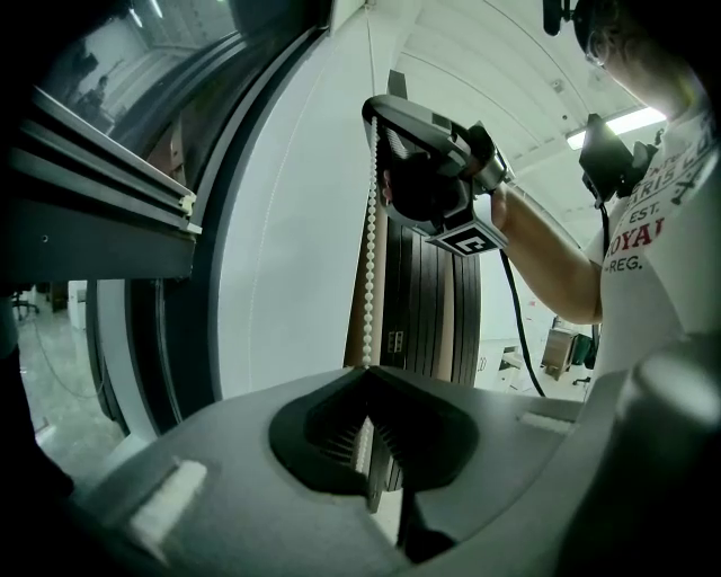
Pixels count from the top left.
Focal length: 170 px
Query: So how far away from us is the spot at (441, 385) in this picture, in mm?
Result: The depth is 74 millimeters.
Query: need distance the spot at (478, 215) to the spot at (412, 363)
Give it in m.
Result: That's roughly 0.506 meters.
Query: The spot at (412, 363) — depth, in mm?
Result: Maybe 515 millimeters.
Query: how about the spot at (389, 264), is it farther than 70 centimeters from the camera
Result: no
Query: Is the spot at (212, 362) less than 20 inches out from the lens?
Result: yes
